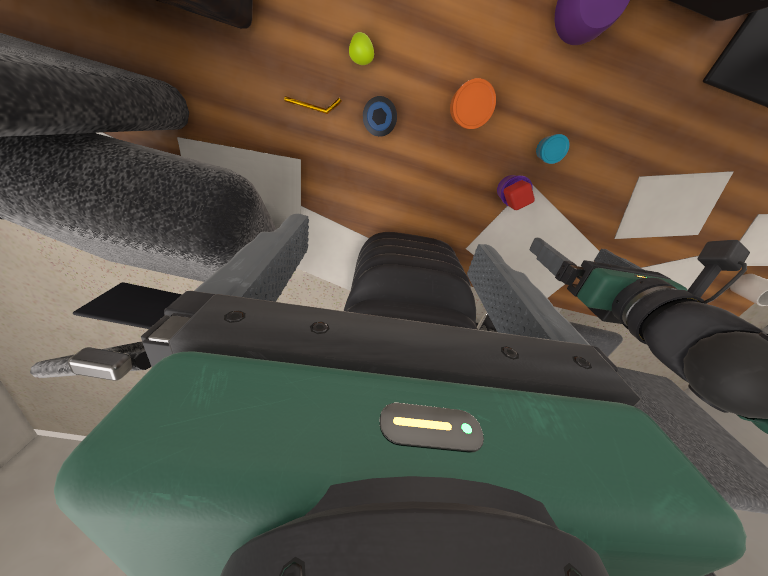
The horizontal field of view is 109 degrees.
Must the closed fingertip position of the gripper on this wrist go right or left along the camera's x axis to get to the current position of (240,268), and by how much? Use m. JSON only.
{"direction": "left", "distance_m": 0.061}

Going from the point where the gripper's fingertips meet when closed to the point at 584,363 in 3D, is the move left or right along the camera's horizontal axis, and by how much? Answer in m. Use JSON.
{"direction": "right", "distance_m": 0.049}

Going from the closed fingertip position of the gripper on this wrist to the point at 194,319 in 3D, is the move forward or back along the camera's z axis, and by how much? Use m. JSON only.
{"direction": "back", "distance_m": 0.119}

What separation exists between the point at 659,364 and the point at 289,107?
285.2cm

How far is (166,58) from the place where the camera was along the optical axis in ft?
1.835

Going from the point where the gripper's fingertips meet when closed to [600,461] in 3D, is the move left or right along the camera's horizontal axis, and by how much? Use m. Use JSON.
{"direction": "right", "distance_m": 0.034}

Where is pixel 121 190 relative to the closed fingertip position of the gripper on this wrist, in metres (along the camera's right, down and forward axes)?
(-0.405, -0.121, 0.234)

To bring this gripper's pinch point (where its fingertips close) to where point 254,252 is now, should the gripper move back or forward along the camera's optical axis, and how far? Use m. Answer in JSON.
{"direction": "back", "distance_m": 0.065}

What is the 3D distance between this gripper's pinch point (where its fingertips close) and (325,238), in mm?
605

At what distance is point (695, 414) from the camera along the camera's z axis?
929 mm

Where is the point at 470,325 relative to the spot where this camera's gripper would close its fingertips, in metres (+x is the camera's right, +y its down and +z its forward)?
(0.178, 0.107, 0.399)

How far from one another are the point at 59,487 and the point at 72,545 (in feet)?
11.994

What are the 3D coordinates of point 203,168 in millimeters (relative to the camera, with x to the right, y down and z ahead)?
(-299, -198, 455)

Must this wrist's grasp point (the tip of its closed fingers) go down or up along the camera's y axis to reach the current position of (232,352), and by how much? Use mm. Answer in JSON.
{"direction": "down", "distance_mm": 42}

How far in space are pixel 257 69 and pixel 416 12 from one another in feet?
1.097

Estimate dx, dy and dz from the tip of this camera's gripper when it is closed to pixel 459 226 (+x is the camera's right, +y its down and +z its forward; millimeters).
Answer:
(197, -138, 554)

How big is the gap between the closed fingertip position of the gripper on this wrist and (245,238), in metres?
0.391

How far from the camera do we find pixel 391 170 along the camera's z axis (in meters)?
0.666

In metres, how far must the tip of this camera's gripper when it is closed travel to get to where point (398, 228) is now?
0.575

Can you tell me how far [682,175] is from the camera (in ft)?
2.181
